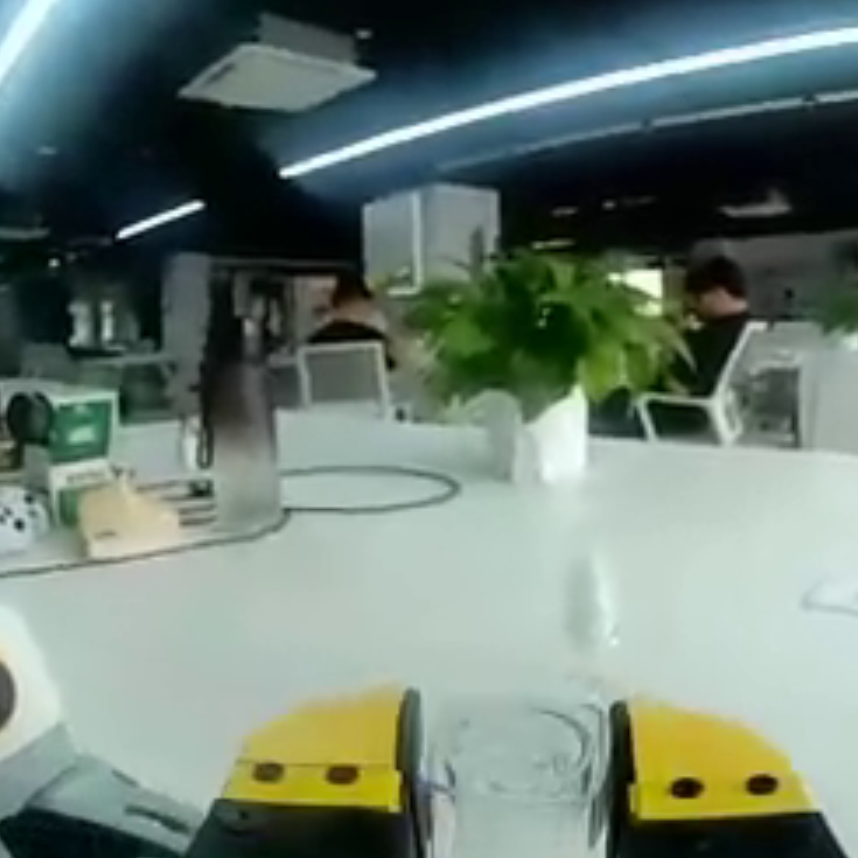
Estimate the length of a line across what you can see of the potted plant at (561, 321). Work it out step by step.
Actual size: about 25.0 cm
Opposite edges: (476, 407), (610, 273)
Size in pixels = sqrt((610 - 476)^2 + (407 - 273)^2) = 190 px
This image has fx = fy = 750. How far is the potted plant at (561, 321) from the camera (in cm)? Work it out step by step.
Depth = focal length * actual size / size in pixels = 750 * 25.0 / 190 = 98.7 cm
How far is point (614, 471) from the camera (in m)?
1.082
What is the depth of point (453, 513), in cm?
87.1
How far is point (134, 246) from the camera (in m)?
5.298
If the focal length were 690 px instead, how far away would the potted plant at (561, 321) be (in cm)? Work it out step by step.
Depth = focal length * actual size / size in pixels = 690 * 25.0 / 190 = 90.8 cm
